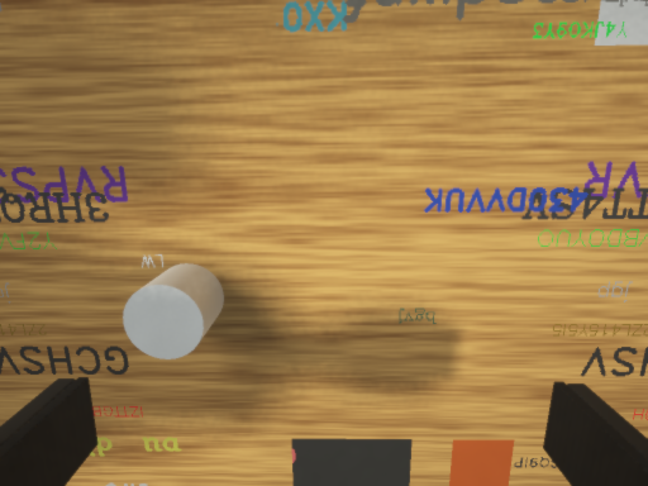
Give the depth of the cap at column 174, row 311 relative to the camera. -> 8.9 cm.
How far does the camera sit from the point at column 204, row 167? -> 9.8 cm.
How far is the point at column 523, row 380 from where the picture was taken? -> 11.1 cm.
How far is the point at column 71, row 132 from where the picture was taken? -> 9.7 cm.
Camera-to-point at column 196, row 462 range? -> 12.0 cm.
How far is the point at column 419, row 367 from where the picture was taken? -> 11.0 cm.
